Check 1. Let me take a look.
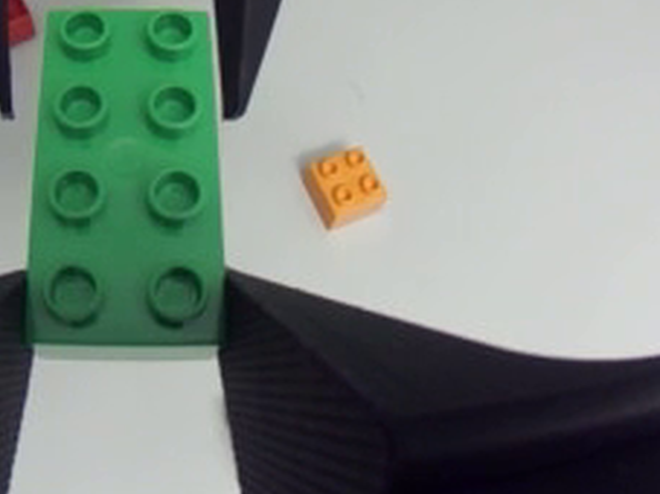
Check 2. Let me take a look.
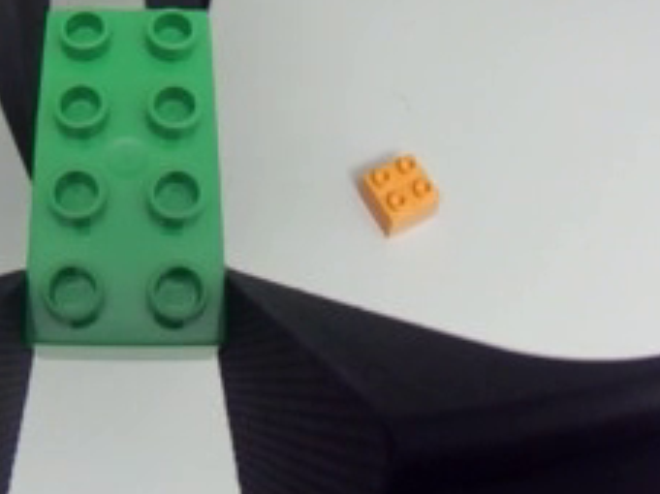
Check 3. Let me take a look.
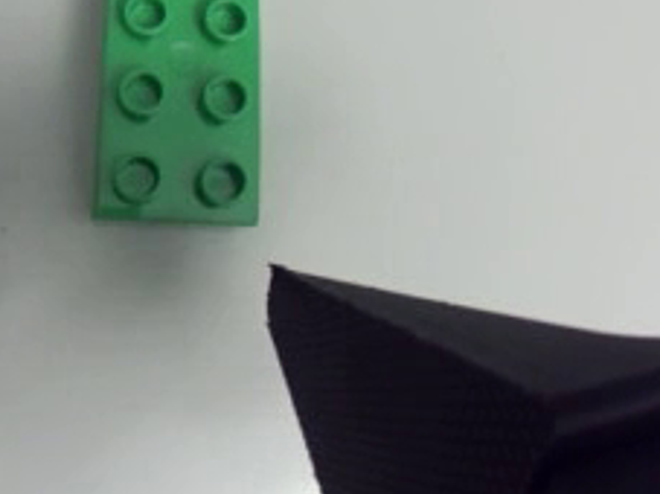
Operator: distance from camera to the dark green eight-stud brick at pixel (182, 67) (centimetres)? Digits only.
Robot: 12.1
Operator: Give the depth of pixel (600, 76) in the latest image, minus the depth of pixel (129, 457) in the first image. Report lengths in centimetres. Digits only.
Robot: -9.7
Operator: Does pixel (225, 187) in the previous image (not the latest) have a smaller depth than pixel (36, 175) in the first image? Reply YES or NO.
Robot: NO
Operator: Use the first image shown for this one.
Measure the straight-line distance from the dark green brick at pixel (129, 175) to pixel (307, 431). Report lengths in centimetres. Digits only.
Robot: 6.0
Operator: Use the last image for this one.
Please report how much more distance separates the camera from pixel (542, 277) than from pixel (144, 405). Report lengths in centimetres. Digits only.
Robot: 3.7
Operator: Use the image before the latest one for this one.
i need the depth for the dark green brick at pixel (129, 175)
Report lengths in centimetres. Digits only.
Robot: 10.7
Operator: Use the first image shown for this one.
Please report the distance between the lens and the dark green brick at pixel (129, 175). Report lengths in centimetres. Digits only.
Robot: 10.8
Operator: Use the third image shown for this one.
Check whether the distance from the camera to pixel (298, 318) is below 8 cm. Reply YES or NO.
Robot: NO
